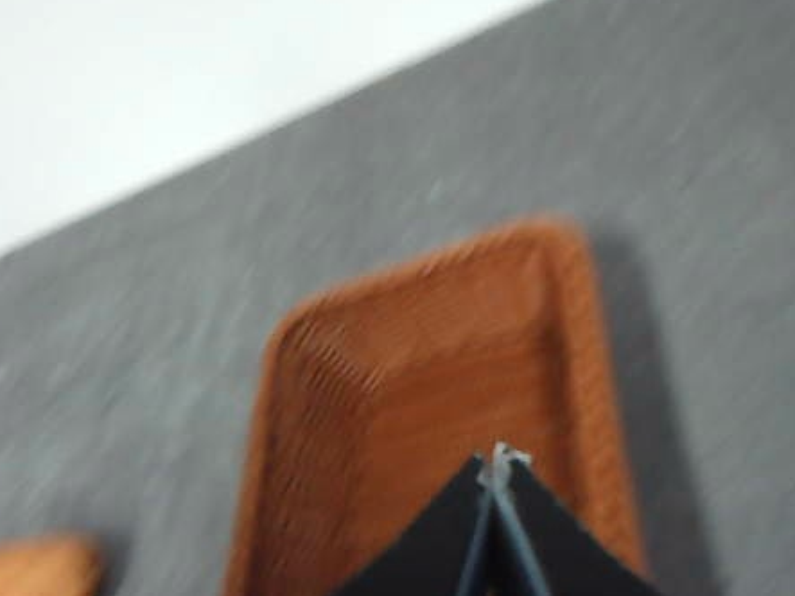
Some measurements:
Query: L/R offset to the potato from the tips? Answer in a sentence.
Result: Compared with the fingertips, the potato sits off to the side by 27.0 cm left.
Query: Check the wrist cam and decide if the hand goes up or down to aim at the potato. Answer in a sentence.
Result: To line up on the potato, the camera view shows the gripper should go down.
Query: From the wrist camera view, is the basket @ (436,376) on the gripper's left side?
Result: Yes
Query: Report the distance the basket lies ahead of the fingertips along the gripper's heading. Answer in a sentence.
Result: Along the gripper's pointing direction, the basket lies ahead of the fingertips by 30.9 cm.
Query: If we only count the gripper's forward direction, how far is the potato from the fingertips? Answer in a sentence.
Result: The approach-axis offset between the TCP and the potato is 25.7 cm.
